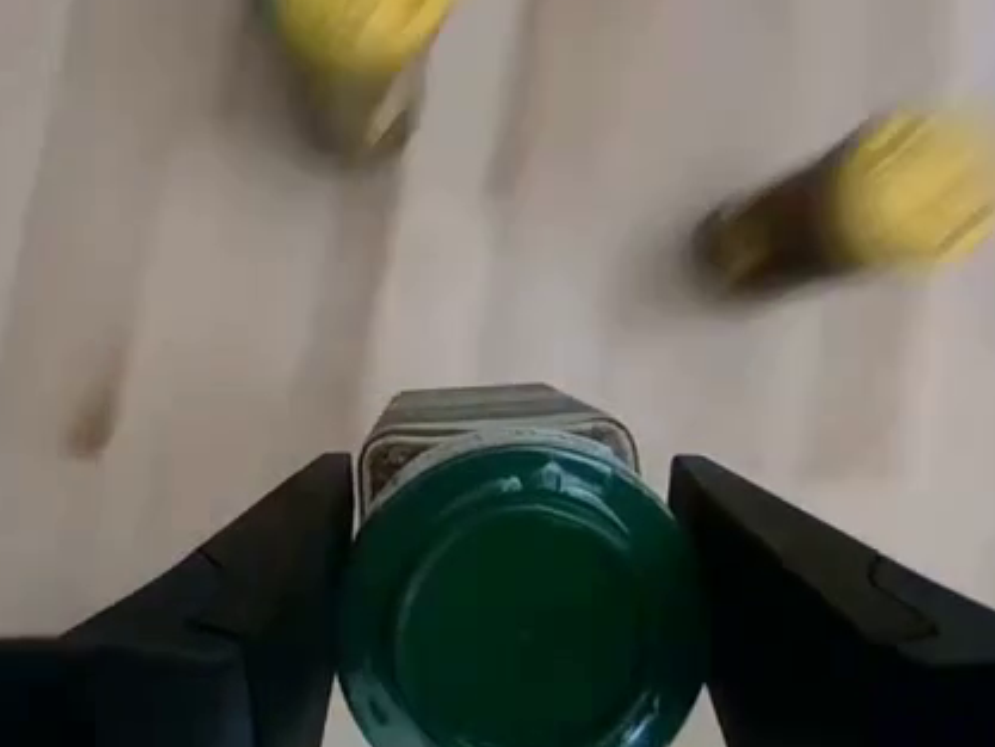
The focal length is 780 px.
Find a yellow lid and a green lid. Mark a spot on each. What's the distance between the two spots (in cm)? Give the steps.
Yellow lid: at (919, 177), depth ≈ 22.9 cm
Green lid: at (521, 638), depth ≈ 8.8 cm
Difference in the image plane ≈ 15.8 cm
Depth difference = 22.9 − 8.8 = 14.1 cm
Distance = √(difference in the image plane² + depth difference²) = √(15.8² + 14.1²) = 21.2 cm
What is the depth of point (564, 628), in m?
0.088
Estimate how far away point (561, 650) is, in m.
0.088
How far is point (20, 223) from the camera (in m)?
0.298
